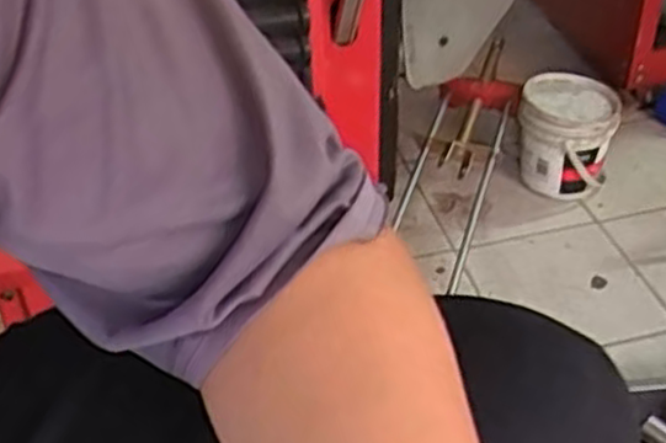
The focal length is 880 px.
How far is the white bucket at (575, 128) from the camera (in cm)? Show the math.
Edge pixels: (564, 71), (564, 200)
Physical span ≈ 17.4 cm
Span in the image = 200 - 71 = 129 px
Distance = focal length × physical span / span in the image = 880 × 17.4 / 129 = 118.7 cm
